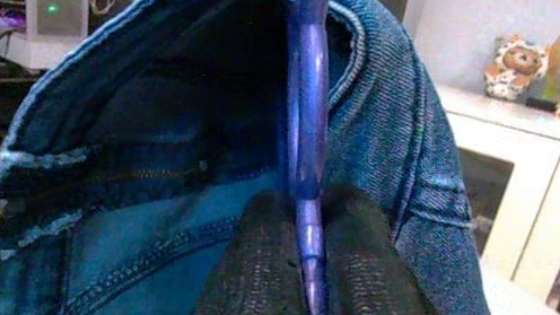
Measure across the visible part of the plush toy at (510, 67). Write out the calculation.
Actual size ≈ 10.4 cm
Opposite edges: (495, 59), (536, 80)
Size in the image = √((536 − 495)² + (80 − 59)²) = 46 px
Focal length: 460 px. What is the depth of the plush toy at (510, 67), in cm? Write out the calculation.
Distance from the camera = focal length × actual size / size in the image = 460 × 10.4 / 46 = 104.0 cm
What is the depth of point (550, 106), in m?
1.009
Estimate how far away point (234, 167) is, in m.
0.163
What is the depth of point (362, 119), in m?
0.104
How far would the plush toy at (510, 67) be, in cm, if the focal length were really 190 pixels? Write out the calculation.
Distance from the camera = focal length × actual size / size in the image = 190 × 10.4 / 46 = 43.0 cm
